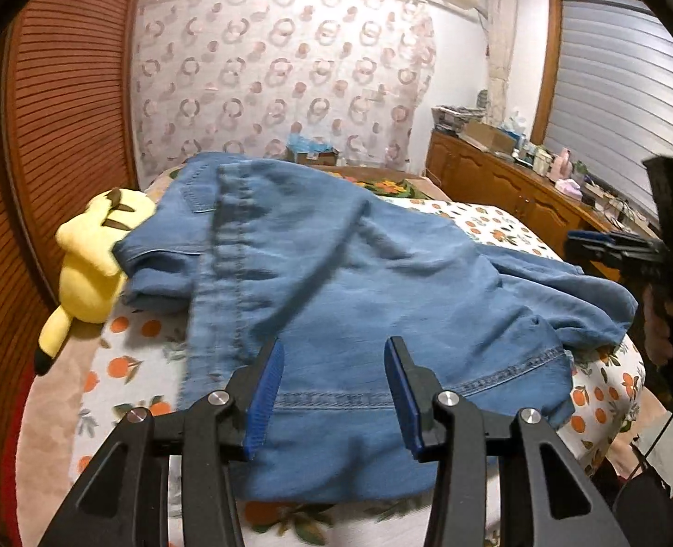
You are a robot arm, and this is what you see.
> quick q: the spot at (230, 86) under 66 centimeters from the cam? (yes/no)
no
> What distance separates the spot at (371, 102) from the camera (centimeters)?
182.9 centimeters from the camera.
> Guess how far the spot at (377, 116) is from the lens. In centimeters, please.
190.3 centimeters, roughly.
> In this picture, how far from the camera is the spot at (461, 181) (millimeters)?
Close to 1842 millimeters.
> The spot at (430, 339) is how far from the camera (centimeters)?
About 19.6 centimeters from the camera.
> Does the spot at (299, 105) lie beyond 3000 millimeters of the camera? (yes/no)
no
